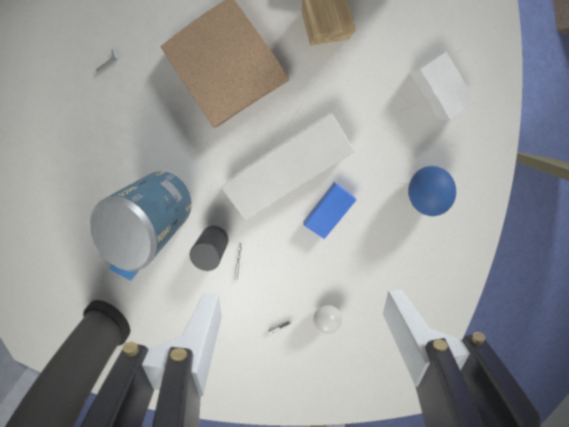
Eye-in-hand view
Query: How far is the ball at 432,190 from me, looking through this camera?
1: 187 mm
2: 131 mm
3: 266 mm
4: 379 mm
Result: 3
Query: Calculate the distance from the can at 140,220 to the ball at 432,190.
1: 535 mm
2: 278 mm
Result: 2
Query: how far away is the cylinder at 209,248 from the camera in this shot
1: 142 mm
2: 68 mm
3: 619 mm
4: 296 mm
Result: 4
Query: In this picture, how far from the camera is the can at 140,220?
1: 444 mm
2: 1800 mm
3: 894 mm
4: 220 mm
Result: 4
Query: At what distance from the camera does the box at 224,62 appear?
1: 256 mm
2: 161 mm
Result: 1
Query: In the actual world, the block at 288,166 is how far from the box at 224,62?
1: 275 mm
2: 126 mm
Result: 2
